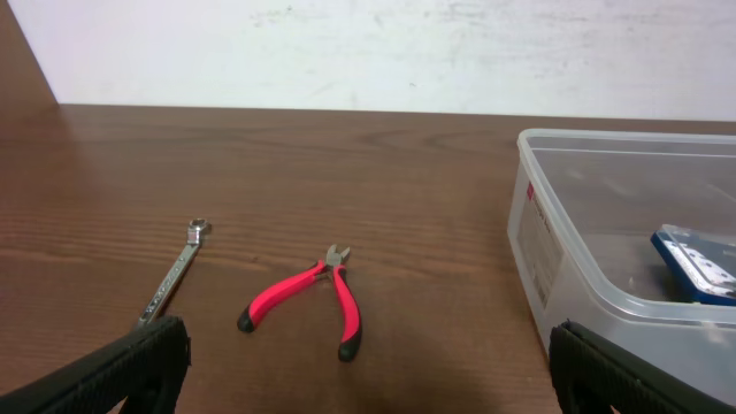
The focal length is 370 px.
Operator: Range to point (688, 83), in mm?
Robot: Around 515 mm
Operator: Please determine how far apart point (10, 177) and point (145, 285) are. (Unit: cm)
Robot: Around 28.2 cm
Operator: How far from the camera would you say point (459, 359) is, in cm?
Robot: Around 24.9 cm
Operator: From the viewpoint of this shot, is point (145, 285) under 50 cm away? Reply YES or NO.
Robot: YES
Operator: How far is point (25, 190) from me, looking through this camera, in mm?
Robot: Around 405 mm
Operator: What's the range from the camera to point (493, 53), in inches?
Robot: Around 20.1 in
